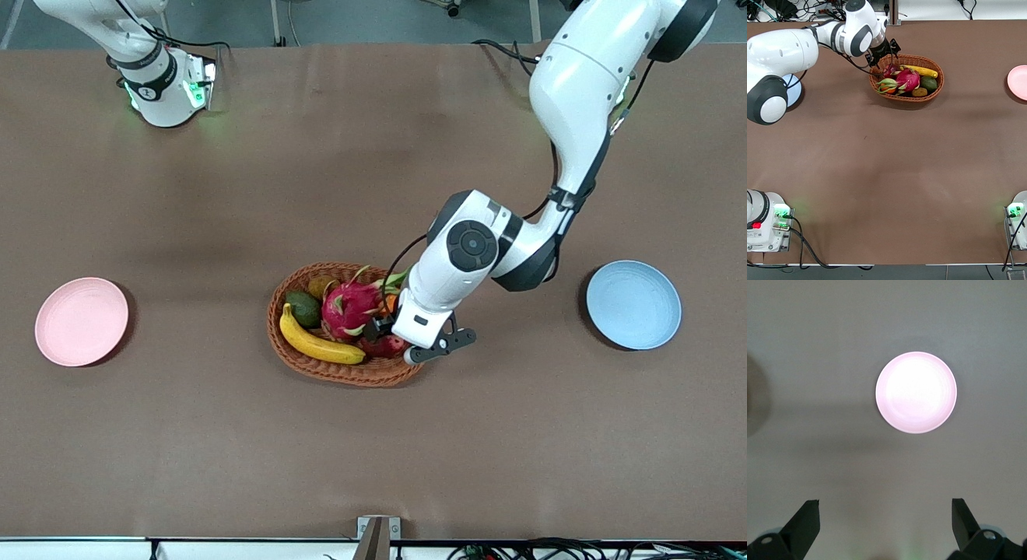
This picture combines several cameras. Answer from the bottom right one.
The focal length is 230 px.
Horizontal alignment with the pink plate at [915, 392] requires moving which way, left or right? right
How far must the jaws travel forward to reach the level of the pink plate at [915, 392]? 414 millimetres
